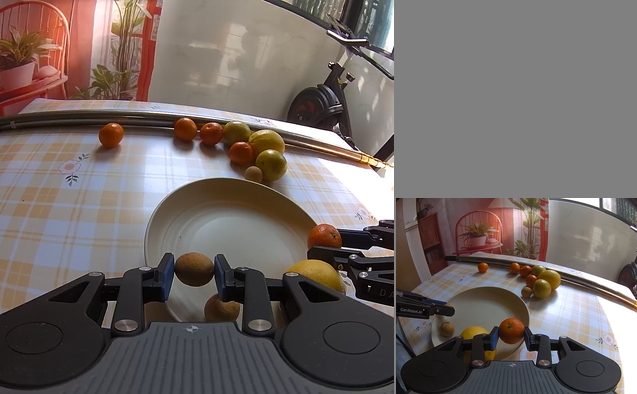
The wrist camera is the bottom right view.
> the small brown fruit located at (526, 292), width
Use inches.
1.1 inches
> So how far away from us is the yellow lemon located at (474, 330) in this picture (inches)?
5.4 inches
